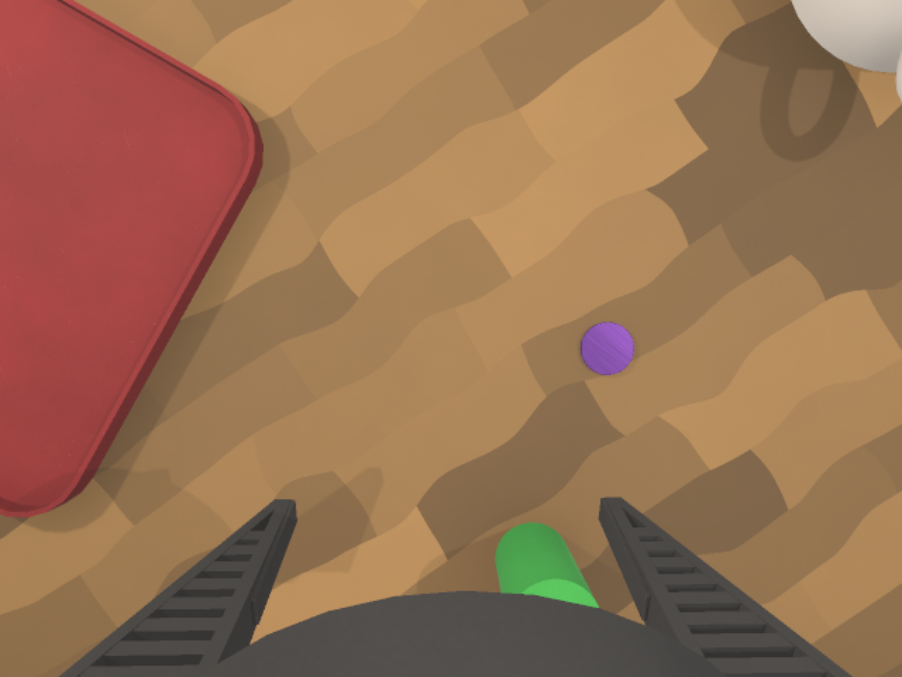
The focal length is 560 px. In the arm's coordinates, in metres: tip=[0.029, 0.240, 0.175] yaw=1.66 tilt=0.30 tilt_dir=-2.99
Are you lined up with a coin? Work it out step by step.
Coin: pixel (606, 349)
Going straight down, the gripper lands at: (448, 425)
Offset right in the picture ~ 0.066 m
Offset up in the picture ~ 0.033 m
Picture right, in the arm's axes = (cos(yaw), sin(yaw)) = (cos(1.66), sin(1.66)) = (-0.089, 0.996)
Picture up, in the arm's axes = (-sin(yaw), cos(yaw)) = (-0.996, -0.089)
Move = offset right * picture right + offset up * picture up = 0.066 * (-0.089, 0.996) + 0.033 * (-0.996, -0.089) = (-0.039, 0.063) m
New position = tip + move = (0.029, 0.240) + (-0.039, 0.063) = (-0.010, 0.303) m
Length of the move = sqrt((-0.039)**2 + 0.063**2) = 0.074 m
Lined up (within 0.02 m)? 0.074 >= 0.02, so no
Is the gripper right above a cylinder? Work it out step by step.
Cylinder: pixel (540, 566)
Going straight down, the gripper lands at: (448, 425)
Offset right in the picture ~ 0.032 m
Offset up in the picture ~ -0.043 m
Picture right, in the arm's axes = (cos(yaw), sin(yaw)) = (cos(1.66), sin(1.66)) = (-0.089, 0.996)
Picture up, in the arm's axes = (-sin(yaw), cos(yaw)) = (-0.996, -0.089)
Move = offset right * picture right + offset up * picture up = 0.032 * (-0.089, 0.996) + (-0.043) * (-0.996, -0.089) = (0.040, 0.036) m
New position = tip + move = (0.029, 0.240) + (0.040, 0.036) = (0.069, 0.276) m
Length of the move = sqrt(0.040**2 + 0.036**2) = 0.054 m
Lined up (within 0.02 m)? 0.054 >= 0.02, so no
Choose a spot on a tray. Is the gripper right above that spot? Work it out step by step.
Tray: pixel (99, 230)
Going straight down, the gripper lands at: (448, 425)
Offset right in the picture ~ -0.147 m
Offset up in the picture ~ 0.082 m
Picture right, in the arm's axes = (cos(yaw), sin(yaw)) = (cos(1.66), sin(1.66)) = (-0.089, 0.996)
Picture up, in the arm's axes = (-sin(yaw), cos(yaw)) = (-0.996, -0.089)
Move = offset right * picture right + offset up * picture up = -0.147 * (-0.089, 0.996) + 0.082 * (-0.996, -0.089) = (-0.069, -0.154) m
New position = tip + move = (0.029, 0.240) + (-0.069, -0.154) = (-0.040, 0.086) m
Length of the move = sqrt((-0.069)**2 + (-0.154)**2) = 0.169 m
Lined up (within 0.02 m)? 0.169 >= 0.02, so no
